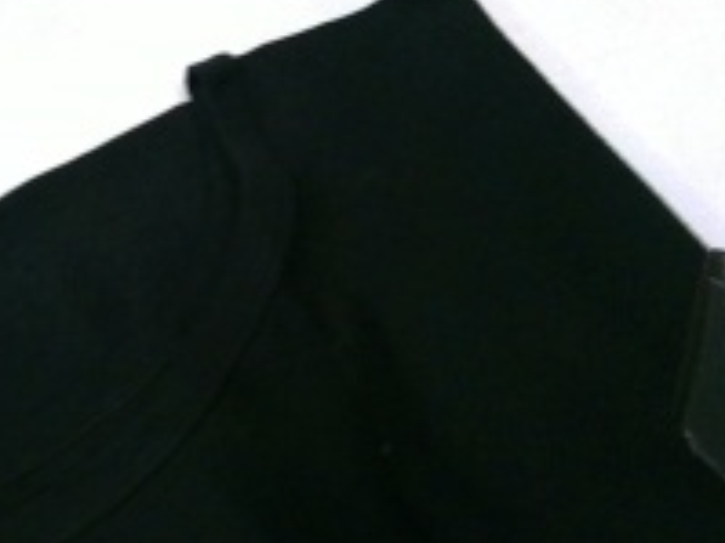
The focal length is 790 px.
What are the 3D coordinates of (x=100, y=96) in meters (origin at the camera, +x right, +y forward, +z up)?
(-0.091, 0.263, 0.061)

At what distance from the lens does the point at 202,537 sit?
198 mm

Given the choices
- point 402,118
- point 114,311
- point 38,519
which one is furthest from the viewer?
point 402,118

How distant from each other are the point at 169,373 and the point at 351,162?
0.284ft

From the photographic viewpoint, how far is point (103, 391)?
213mm

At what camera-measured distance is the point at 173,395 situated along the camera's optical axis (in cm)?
21.4

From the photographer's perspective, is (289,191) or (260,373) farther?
(289,191)

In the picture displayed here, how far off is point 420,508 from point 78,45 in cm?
19.6

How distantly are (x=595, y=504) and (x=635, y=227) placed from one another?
3.11 inches

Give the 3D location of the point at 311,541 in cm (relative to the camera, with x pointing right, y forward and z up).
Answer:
(-1.3, 19.9, -6.5)

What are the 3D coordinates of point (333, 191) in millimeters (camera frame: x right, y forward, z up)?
(-10, 245, 25)

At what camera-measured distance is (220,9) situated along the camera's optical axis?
28.4 centimetres

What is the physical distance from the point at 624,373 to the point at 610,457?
0.074 feet

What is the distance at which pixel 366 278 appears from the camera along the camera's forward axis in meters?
0.23

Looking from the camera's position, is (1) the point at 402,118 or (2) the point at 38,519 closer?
(2) the point at 38,519

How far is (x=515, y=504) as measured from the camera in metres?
0.21

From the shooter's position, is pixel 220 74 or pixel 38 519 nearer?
pixel 38 519

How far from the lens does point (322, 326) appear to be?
8.86 inches

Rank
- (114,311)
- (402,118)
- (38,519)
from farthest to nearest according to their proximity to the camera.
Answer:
(402,118)
(114,311)
(38,519)

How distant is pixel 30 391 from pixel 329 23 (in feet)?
0.53

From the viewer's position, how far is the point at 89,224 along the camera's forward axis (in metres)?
0.24

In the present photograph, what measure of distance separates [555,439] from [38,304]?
0.15m

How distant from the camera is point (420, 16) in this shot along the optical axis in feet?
0.90
